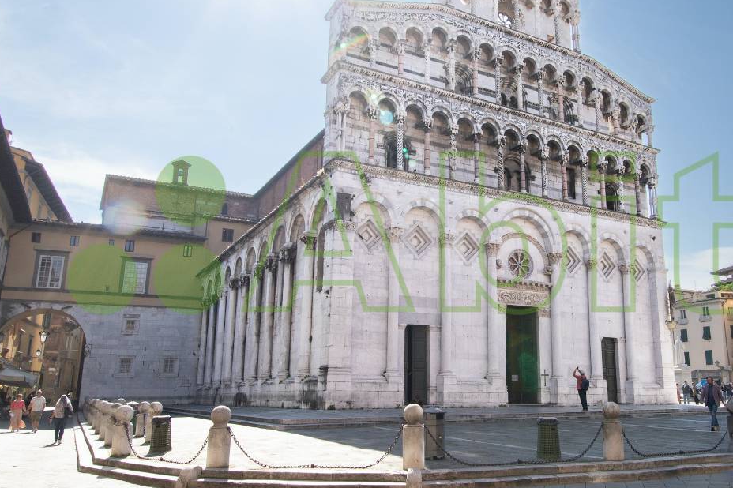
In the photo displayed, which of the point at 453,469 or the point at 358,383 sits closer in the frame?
the point at 453,469

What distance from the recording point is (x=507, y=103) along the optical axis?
86.6ft

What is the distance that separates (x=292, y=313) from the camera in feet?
83.4

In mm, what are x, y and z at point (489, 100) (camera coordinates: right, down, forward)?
(5071, -5835, 25631)

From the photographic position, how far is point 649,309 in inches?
1039

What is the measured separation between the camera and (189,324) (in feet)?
133

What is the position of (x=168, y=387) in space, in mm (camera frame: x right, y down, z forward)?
(-10686, 8003, 39231)

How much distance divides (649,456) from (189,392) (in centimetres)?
3252

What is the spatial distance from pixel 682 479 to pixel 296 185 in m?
24.5

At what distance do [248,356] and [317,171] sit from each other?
34.6ft

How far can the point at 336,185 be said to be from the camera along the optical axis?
22.3 metres

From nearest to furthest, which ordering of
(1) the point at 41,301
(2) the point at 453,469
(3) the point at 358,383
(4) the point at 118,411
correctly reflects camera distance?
(2) the point at 453,469 < (4) the point at 118,411 < (3) the point at 358,383 < (1) the point at 41,301

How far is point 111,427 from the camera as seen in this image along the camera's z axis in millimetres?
14647

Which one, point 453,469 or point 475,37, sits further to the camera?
point 475,37

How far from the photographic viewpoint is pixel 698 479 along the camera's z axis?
391 inches

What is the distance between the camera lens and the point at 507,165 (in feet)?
85.6

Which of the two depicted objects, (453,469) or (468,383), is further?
(468,383)

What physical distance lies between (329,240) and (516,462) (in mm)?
12771

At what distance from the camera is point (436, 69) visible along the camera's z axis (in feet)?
83.4

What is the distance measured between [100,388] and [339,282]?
70.2 feet

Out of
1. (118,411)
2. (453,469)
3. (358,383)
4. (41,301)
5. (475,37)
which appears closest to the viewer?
(453,469)

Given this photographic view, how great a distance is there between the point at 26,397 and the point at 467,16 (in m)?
32.4

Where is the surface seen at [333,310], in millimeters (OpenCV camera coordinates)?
(-892, 2139, 21693)
